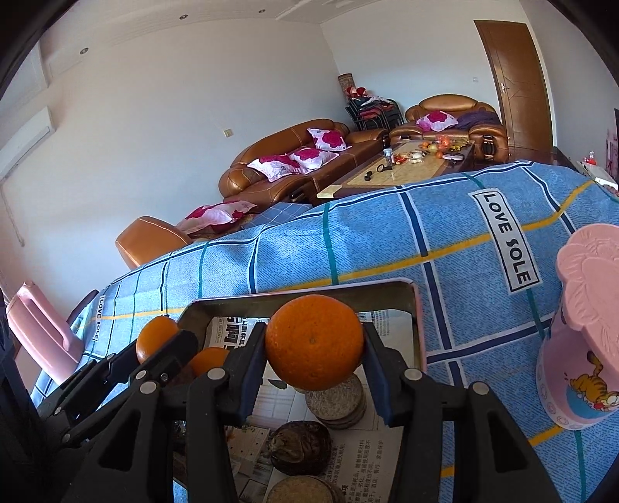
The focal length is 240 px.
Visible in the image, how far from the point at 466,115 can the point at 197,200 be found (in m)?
3.331

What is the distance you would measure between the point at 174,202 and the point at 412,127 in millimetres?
2871

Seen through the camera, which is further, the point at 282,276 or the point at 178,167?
the point at 178,167

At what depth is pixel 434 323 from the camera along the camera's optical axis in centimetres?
15.1

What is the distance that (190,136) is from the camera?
1.935m

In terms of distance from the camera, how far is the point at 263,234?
24.4 cm

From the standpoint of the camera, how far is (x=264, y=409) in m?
0.145

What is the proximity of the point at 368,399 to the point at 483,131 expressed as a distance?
2.974m

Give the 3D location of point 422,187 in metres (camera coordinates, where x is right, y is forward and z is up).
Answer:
(0.103, 0.197, 0.074)

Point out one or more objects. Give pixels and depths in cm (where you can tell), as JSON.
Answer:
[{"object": "cartoon cat", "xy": [592, 387]}, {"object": "tray", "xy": [309, 288]}, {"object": "dark wrinkled fruit", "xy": [300, 444], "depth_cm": 9.9}]

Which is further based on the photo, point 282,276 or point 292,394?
point 282,276

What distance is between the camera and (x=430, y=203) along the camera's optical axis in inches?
7.05

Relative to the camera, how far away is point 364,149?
2.388 m

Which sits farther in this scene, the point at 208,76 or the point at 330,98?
the point at 330,98

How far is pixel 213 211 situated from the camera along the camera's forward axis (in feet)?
4.414

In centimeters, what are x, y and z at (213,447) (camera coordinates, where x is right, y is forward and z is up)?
(-2.5, 4.3, -4.6)

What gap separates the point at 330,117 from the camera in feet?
10.402

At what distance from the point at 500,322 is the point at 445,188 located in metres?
0.126
